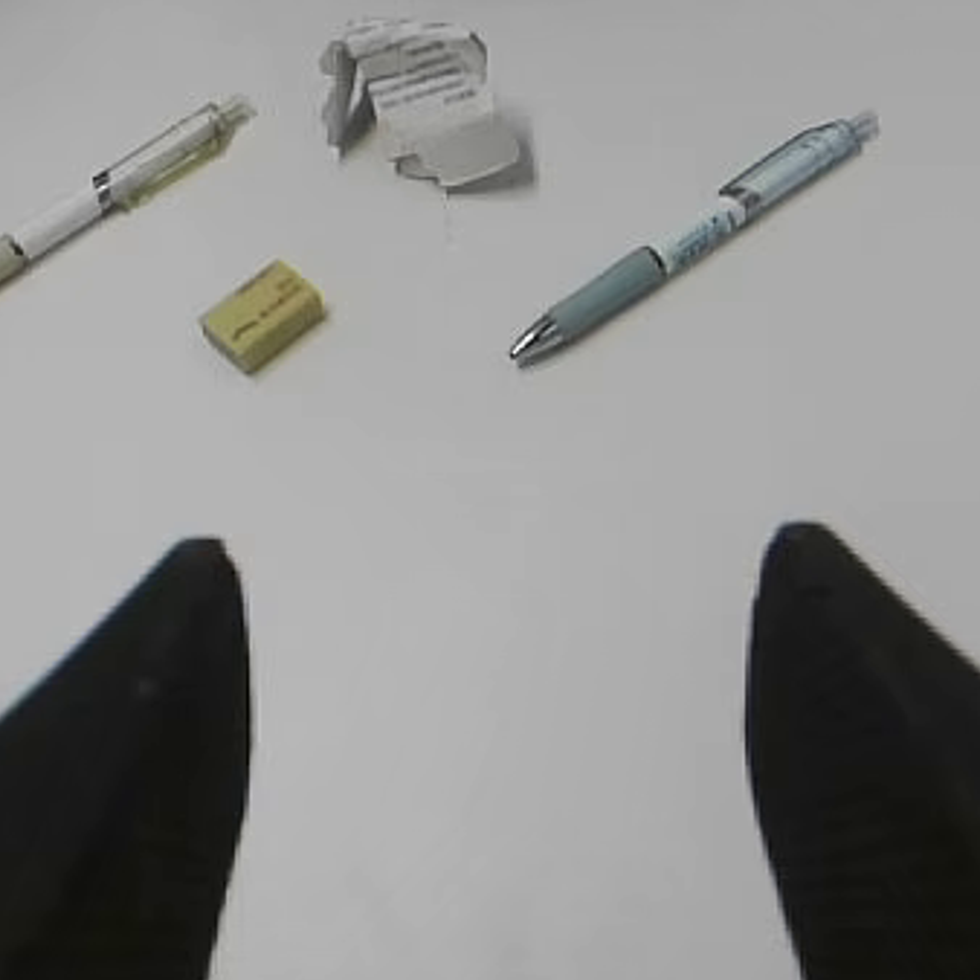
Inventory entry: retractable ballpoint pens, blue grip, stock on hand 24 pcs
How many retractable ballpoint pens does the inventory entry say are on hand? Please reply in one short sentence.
The entry lists 24 pcs on hand.
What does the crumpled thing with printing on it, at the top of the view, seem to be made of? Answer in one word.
Paper
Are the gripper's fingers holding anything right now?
No, they're empty.
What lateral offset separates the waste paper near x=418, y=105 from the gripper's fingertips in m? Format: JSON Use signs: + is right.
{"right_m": -0.020}
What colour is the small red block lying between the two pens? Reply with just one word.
Yellow
